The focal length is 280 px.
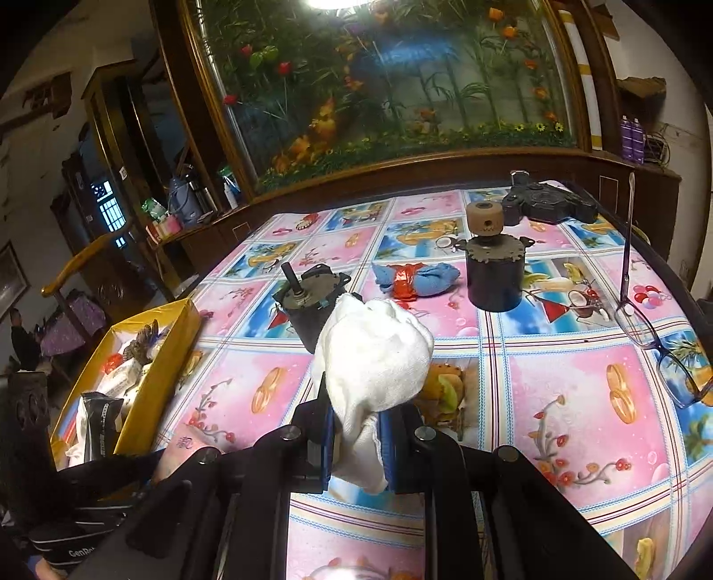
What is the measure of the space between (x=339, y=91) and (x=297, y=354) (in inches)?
50.82

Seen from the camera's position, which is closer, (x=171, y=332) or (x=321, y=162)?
(x=171, y=332)

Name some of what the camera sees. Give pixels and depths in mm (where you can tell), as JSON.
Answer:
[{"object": "yellow box", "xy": [151, 383], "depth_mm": 240}, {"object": "patterned tablecloth", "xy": [556, 401], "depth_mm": 145}, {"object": "red band", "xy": [404, 283]}, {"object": "dark gadget", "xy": [548, 205], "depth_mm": 314}, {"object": "rolled white cloth", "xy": [374, 352], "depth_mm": 95}]

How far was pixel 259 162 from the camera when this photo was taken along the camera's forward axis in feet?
4.470

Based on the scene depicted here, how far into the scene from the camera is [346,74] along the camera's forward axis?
0.929 meters

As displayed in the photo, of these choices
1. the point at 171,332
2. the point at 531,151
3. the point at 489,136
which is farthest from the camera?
the point at 489,136

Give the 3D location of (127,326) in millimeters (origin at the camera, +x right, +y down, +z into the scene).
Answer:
(-415, 33, 379)

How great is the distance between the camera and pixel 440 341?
0.227 meters

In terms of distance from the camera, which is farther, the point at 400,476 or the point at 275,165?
the point at 275,165

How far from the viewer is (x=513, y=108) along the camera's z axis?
84.2cm

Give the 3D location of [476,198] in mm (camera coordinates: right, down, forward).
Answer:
(240, -212, 462)

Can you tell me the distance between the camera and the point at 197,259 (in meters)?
1.630

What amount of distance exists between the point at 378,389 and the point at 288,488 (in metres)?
0.044

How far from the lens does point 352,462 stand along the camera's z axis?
0.091m

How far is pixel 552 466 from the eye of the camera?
0.370 feet

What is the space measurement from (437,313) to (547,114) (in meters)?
1.327

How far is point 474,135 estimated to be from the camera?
97.5 centimetres

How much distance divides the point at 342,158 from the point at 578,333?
1.326 m
